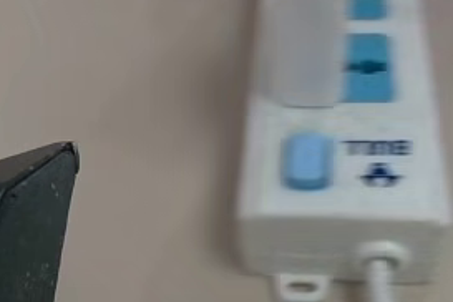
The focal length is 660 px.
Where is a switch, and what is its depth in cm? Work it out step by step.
Position in the image: (306, 150)
Edge pixels: (282, 160), (331, 160)
Apparent size = 331 - 282 = 49 px
Physical size: about 1.3 cm
Depth = focal length * physical size / apparent size = 660 * 1.3 / 49 = 17.5 cm
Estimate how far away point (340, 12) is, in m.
0.176
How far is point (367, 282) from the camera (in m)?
0.185
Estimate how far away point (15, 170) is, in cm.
8.3
